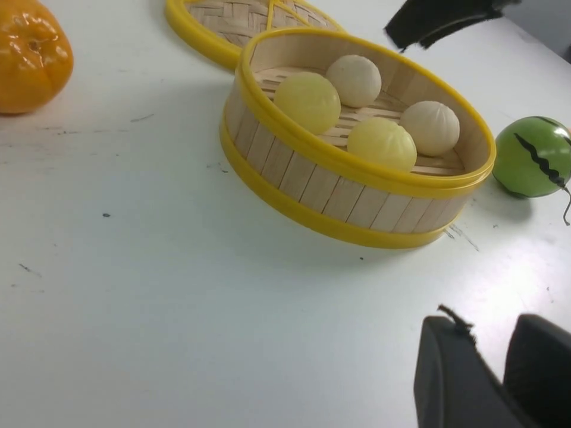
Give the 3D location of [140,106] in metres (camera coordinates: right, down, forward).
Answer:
(-0.117, -0.087, 0.434)

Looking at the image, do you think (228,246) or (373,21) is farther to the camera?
(373,21)

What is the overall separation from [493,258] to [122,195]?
295mm

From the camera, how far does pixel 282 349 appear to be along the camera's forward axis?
300mm

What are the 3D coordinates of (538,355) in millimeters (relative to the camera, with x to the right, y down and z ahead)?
(47, 26, 100)

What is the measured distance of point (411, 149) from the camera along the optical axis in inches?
16.45

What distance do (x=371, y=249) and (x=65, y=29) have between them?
1.099 feet

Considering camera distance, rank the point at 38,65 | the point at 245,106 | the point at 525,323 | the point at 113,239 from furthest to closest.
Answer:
the point at 245,106, the point at 38,65, the point at 113,239, the point at 525,323

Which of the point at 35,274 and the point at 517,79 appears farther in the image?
the point at 517,79

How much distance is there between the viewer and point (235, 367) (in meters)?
0.281

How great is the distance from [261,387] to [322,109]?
22.6 centimetres

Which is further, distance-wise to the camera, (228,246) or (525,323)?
(228,246)

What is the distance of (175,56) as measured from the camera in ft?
1.695

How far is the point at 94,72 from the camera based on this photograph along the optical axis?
44.7cm

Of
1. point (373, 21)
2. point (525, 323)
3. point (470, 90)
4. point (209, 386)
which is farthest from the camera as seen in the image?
point (373, 21)

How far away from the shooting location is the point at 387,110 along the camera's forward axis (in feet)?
1.689

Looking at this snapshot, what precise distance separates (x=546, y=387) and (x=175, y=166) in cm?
32.5

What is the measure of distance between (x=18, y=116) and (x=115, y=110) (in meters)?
0.070

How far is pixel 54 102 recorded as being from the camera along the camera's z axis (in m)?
0.398

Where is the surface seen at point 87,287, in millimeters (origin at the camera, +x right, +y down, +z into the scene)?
(-107, 40, 288)

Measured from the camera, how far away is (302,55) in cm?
50.6

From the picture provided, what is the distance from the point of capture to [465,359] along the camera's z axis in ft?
0.316

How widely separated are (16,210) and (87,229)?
1.59 inches
